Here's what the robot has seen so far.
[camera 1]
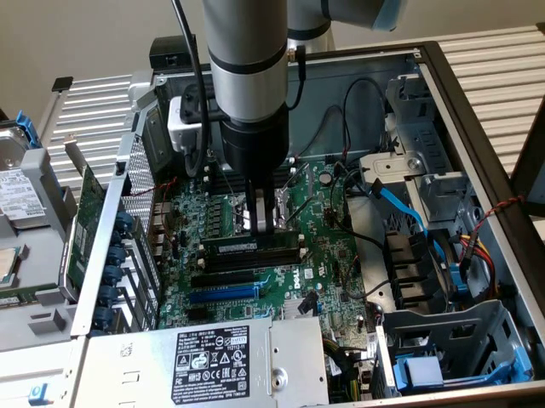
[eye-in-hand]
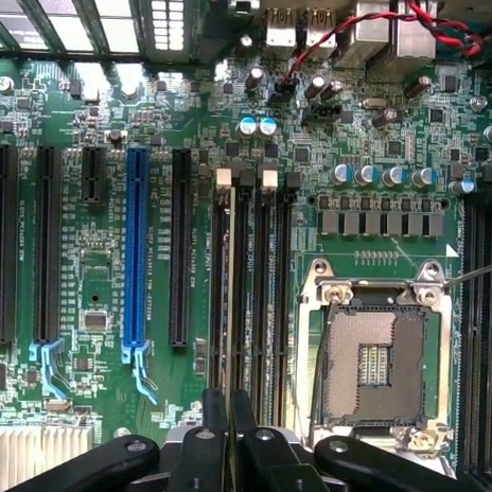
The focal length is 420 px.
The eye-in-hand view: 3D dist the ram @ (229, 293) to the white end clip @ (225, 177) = 5 cm
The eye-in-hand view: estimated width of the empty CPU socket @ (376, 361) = 5 cm
